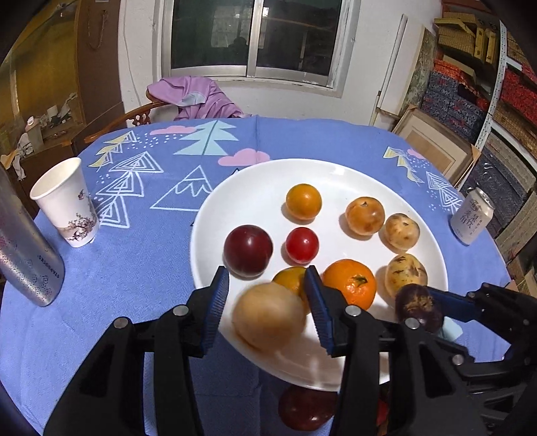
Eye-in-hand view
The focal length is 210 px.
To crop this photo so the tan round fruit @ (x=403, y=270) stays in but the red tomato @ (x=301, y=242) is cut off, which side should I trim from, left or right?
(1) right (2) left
2
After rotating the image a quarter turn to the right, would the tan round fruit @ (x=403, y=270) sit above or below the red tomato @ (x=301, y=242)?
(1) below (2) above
1
